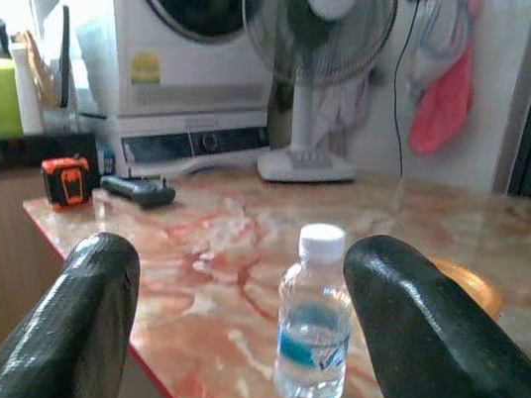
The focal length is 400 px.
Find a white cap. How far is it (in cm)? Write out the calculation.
Location: (323, 240)
Endpoints: (299, 244), (345, 244)
Size in the image = 345 − 299 = 46 px
True size ≈ 3.0 cm
Distance = focal length × true size ÷ size in the image = 400 × 3.0 ÷ 46 = 26.1 cm
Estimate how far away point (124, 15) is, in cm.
106.1
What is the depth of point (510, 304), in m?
0.45
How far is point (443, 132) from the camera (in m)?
1.01
